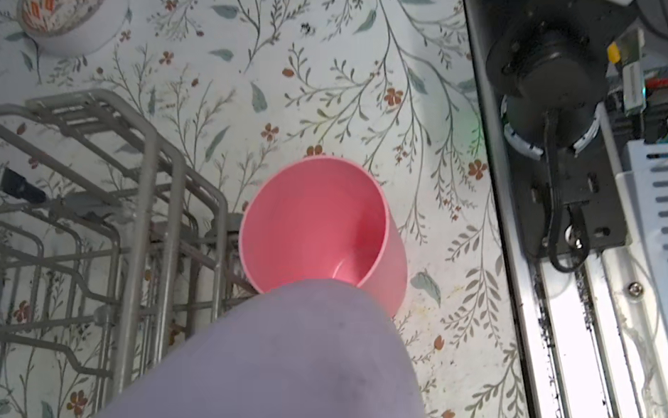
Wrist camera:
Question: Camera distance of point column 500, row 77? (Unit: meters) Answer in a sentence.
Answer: From the lens, point column 500, row 77 is about 0.256 meters away.

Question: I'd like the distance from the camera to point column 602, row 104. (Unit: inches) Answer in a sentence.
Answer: Seen from the camera, point column 602, row 104 lies at a depth of 13.1 inches.

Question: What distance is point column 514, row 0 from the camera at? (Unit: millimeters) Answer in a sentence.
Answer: The z-distance from the camera to point column 514, row 0 is 228 millimeters.

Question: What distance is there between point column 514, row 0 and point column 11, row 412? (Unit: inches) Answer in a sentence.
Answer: The 3D distance between point column 514, row 0 and point column 11, row 412 comes to 16.8 inches.

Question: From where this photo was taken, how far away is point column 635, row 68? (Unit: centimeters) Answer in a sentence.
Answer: The depth of point column 635, row 68 is 32.4 centimeters.

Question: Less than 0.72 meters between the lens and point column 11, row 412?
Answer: Yes.

